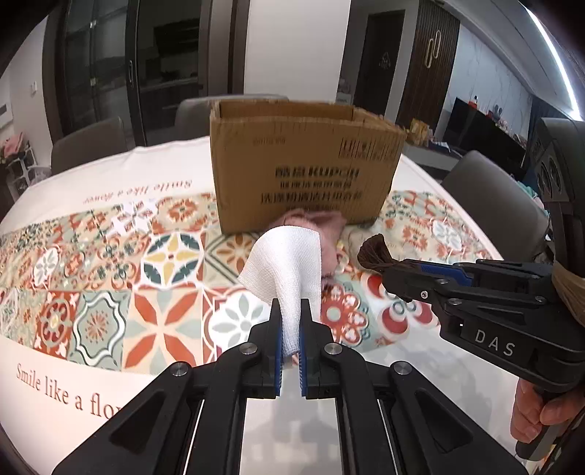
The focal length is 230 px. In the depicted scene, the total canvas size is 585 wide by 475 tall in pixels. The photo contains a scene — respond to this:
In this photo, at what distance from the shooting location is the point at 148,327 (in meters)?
0.19

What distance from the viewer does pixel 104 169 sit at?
431mm

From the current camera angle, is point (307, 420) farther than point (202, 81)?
No

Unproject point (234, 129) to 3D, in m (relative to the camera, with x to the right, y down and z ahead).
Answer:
(-0.053, -0.114, 0.191)

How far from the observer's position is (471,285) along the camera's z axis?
0.11m

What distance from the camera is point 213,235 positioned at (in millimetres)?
293

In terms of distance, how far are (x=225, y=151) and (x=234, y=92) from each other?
1.26 m

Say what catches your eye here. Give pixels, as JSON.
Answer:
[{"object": "white cloth", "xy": [285, 263]}]

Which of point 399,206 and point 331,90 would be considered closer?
point 399,206

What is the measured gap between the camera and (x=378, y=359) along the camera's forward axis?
0.20m

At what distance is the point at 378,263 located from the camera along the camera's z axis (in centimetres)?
15.9

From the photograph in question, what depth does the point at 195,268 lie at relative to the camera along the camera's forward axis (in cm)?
25.3

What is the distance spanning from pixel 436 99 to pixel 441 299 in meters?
3.07

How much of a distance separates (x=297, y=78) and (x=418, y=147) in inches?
62.40

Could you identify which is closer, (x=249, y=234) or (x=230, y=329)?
(x=230, y=329)

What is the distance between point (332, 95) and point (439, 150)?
170.3 cm

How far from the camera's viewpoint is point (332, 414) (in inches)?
6.15

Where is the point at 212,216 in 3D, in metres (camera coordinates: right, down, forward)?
(-0.115, -0.047, 0.319)
